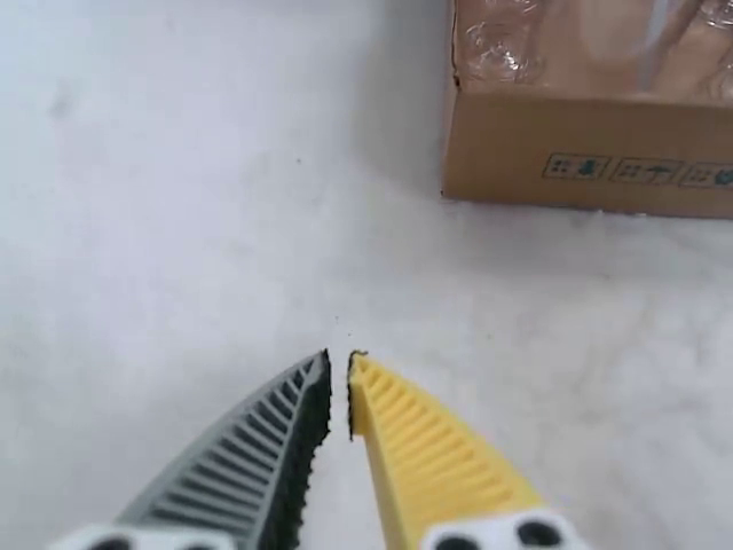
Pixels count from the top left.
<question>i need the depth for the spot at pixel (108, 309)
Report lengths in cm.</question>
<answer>about 19.0 centimeters</answer>
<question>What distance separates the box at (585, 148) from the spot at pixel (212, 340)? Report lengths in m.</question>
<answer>about 0.140 meters</answer>
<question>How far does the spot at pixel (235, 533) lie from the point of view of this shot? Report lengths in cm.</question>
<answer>about 7.8 centimeters</answer>
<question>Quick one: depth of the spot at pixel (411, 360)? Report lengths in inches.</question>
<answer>about 6.8 inches</answer>
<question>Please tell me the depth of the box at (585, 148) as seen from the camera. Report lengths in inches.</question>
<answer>about 6.5 inches</answer>
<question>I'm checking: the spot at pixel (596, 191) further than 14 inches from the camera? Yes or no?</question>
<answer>no</answer>
